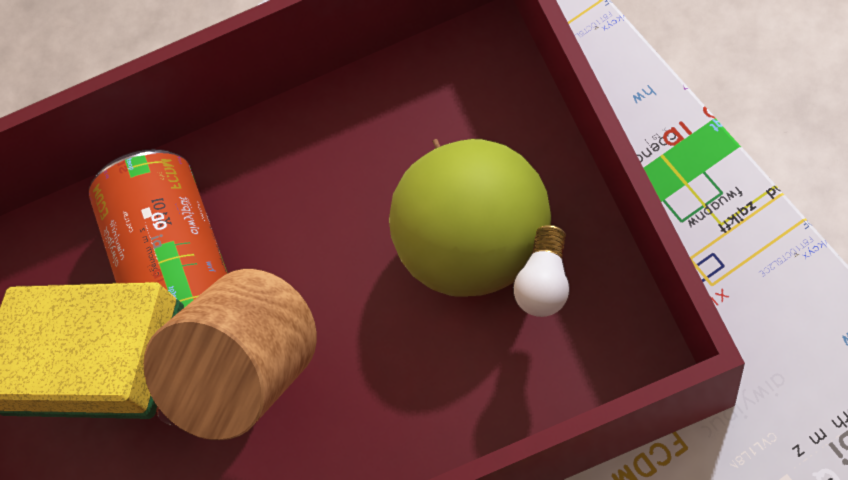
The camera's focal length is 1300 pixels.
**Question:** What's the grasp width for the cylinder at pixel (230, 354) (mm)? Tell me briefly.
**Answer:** Probably around 54 mm.

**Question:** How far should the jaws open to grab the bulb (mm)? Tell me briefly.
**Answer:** Somewhere near 19 mm.

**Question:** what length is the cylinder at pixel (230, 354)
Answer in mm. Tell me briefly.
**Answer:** 77 mm.

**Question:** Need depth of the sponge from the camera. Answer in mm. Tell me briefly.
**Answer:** Somewhere near 589 mm.

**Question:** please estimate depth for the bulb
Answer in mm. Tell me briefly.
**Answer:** Depth: 570 mm.

